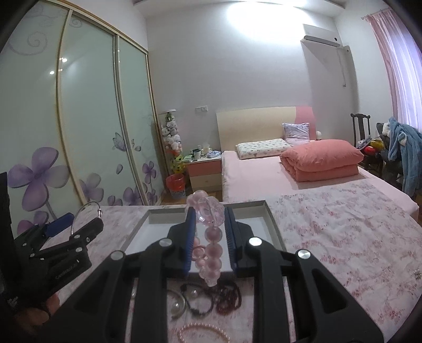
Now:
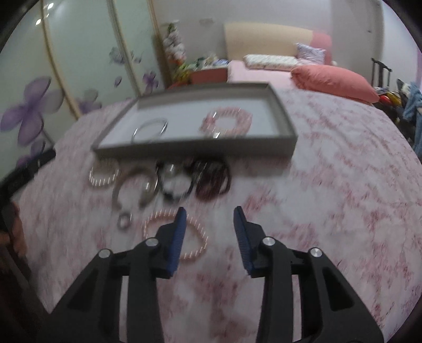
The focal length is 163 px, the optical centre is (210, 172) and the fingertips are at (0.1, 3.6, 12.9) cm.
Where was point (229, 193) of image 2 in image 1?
[241, 307]
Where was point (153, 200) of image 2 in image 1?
[183, 314]
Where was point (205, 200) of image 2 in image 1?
[224, 314]
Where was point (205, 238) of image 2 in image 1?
[228, 338]
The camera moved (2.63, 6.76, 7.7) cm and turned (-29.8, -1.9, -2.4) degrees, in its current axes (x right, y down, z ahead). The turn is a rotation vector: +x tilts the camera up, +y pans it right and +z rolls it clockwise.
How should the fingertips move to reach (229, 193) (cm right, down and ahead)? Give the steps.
Match in image 1: (241, 307)
Lens distortion: too large to triangulate
Depth by eye ≈ 17.4 cm
Right of the camera = (x - centre x) * depth / focal length = (229 - 210) * 17.4 / 163 = 2.0 cm
Down from the camera = (y - centre y) * depth / focal length = (193 - 172) * 17.4 / 163 = 2.2 cm
Offset = (right, down, depth) - fingertips = (2.0, 2.2, 17.4) - (0.1, 3.6, 12.9) = (1.9, -1.4, 4.5) cm
Is that point where the fingertips would close? no
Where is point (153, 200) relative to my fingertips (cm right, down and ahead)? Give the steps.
Match in image 1: (183, 314)
Lens distortion: too large to triangulate
Depth by eye ≈ 18.1 cm
Right of the camera ≈ -6.7 cm
Down from the camera ≈ 3.4 cm
Offset = (right, down, depth) - fingertips = (-6.7, 3.4, 18.1) - (0.1, 3.6, 12.9) = (-6.8, -0.2, 5.2) cm
Is that point where the fingertips would close? no
